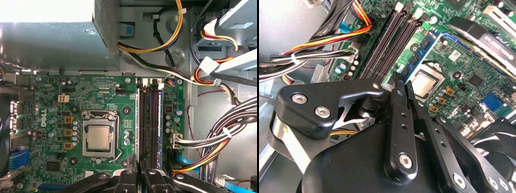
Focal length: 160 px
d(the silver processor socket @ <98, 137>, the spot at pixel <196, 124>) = 14.6 cm
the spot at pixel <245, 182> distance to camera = 22.6 cm
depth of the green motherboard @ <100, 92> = 23.0 cm
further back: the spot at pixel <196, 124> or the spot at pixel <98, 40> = The spot at pixel <196, 124>
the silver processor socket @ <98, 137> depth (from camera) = 22.3 cm
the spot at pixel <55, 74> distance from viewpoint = 24.3 cm
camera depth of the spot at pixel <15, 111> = 23.0 cm
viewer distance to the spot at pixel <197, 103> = 23.7 cm
